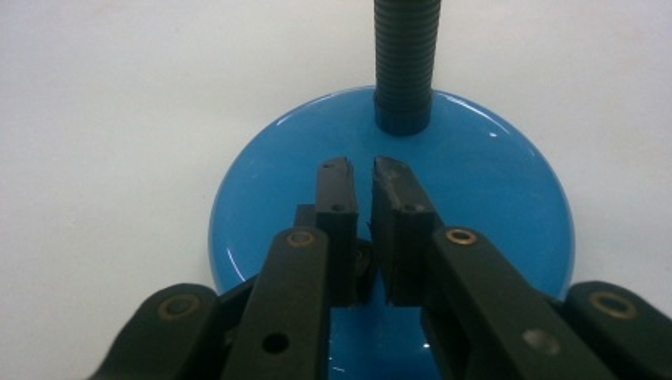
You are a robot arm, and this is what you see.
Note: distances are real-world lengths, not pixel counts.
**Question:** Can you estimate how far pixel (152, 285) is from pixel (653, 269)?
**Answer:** 19.5 centimetres

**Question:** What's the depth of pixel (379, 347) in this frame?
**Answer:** 10.0 centimetres

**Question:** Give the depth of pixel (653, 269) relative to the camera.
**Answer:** 12.7 centimetres

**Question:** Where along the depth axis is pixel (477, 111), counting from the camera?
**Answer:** 15.2 centimetres

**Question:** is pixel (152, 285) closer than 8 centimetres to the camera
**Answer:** No

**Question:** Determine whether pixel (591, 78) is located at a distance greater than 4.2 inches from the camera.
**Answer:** Yes

